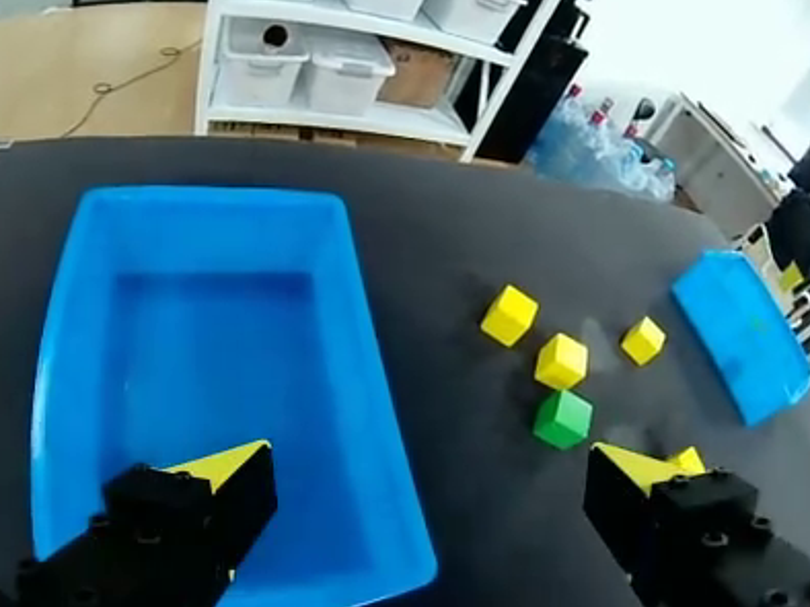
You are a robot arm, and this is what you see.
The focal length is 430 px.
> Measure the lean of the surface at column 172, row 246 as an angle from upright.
About 4 degrees
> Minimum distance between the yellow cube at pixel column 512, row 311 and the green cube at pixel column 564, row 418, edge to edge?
About 0.05 m
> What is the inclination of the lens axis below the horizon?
About 49 degrees
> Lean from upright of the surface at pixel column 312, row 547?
About 88 degrees
